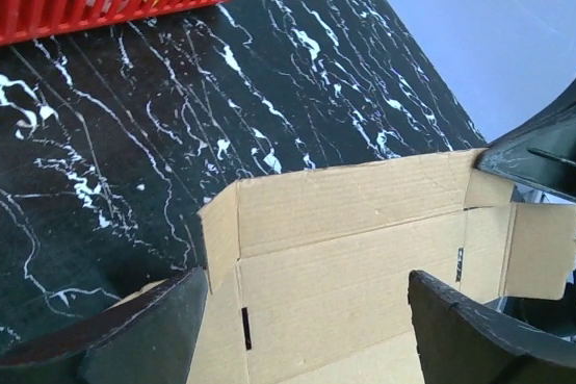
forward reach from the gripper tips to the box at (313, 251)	0.07 m
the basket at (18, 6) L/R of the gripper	left
